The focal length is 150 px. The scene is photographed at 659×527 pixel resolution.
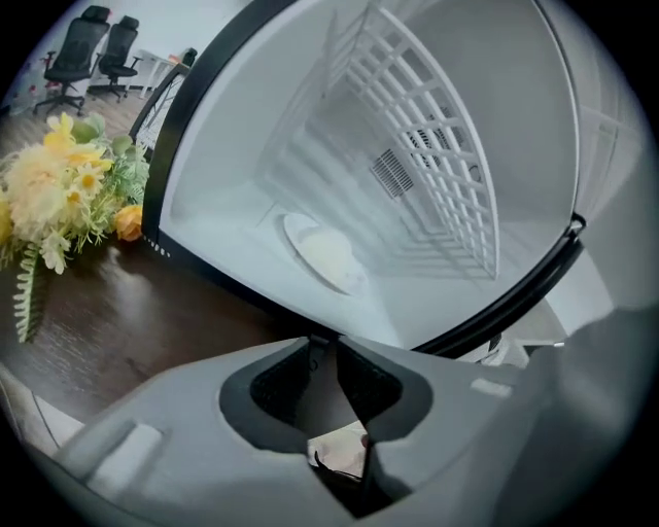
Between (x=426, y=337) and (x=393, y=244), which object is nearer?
(x=426, y=337)

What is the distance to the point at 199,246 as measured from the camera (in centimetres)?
10.3

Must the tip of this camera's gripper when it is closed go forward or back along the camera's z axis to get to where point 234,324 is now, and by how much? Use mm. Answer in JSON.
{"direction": "forward", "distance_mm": 26}

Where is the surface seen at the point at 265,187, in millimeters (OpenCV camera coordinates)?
(-104, -124, 233)

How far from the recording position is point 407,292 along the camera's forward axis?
1.000ft

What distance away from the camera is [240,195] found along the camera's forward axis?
168mm

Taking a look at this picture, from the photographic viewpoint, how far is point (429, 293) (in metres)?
0.27

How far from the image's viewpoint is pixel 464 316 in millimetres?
200

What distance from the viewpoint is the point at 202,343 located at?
0.10m

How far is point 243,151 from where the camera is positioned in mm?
122

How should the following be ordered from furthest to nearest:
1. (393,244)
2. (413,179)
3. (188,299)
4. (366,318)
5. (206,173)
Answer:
(393,244)
(413,179)
(366,318)
(188,299)
(206,173)

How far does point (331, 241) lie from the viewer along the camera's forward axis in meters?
0.20

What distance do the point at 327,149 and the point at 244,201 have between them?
0.17 meters

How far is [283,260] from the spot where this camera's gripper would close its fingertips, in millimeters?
98

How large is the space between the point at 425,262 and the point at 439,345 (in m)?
0.17

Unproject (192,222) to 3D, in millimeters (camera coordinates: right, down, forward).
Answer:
(-110, -32, 100)

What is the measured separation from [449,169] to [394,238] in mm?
212

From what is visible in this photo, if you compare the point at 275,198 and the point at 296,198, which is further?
the point at 296,198

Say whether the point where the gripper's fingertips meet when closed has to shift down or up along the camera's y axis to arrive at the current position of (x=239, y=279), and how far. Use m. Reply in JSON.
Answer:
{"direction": "up", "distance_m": 0.039}

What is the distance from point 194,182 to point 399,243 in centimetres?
37.6

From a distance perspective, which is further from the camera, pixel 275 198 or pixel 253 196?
pixel 275 198

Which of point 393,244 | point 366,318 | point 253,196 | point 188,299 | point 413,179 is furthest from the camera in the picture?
point 393,244

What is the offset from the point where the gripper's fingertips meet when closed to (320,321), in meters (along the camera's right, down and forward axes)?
(-0.016, 0.011, 0.052)

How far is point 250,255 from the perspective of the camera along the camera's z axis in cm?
13.7

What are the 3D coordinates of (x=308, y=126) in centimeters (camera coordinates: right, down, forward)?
(-3.2, -21.9, 20.2)

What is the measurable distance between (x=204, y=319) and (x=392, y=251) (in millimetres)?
377

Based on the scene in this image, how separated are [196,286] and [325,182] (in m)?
0.25
